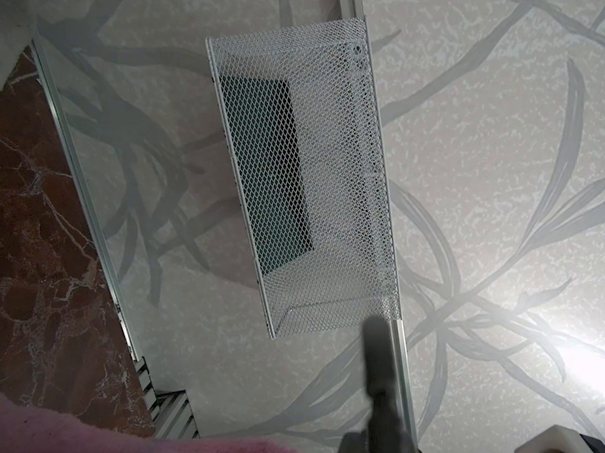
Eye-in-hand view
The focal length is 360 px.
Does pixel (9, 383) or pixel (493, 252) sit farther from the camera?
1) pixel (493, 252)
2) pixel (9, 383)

1) pixel (493, 252)

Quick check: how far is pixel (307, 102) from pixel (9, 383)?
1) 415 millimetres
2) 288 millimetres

1) 415 millimetres

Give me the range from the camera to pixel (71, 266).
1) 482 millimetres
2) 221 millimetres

1) 482 millimetres

